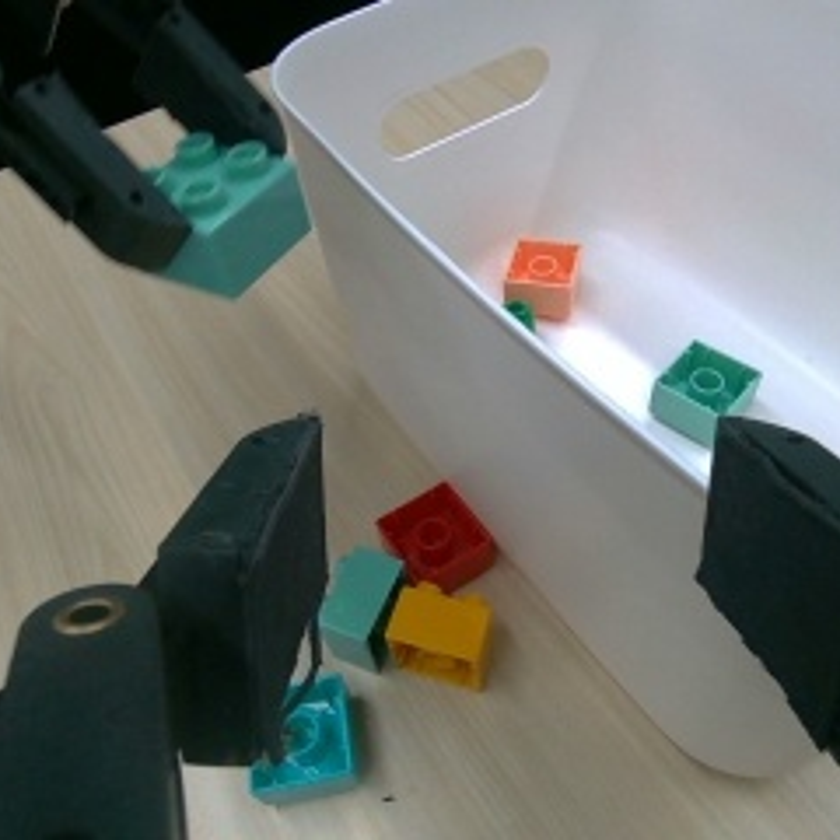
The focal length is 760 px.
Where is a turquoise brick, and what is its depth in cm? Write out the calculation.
Position in the image: (232, 187)
Opposite edges: (225, 148), (240, 291)
Size in pixels = sqrt((240 - 225)**2 + (291 - 148)**2) = 144 px
Real size ~ 3.2 cm
Distance from the camera = focal length * real size / size in pixels = 760 * 3.2 / 144 = 16.9 cm
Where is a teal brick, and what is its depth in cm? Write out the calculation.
Position in the image: (372, 572)
Opposite edges: (347, 661), (370, 551)
Size in pixels = sqrt((370 - 347)**2 + (661 - 551)**2) = 112 px
Real size ~ 3.8 cm
Distance from the camera = focal length * real size / size in pixels = 760 * 3.8 / 112 = 25.8 cm
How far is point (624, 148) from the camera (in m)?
0.353
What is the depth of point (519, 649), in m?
0.273
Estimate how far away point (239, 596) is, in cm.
6.7
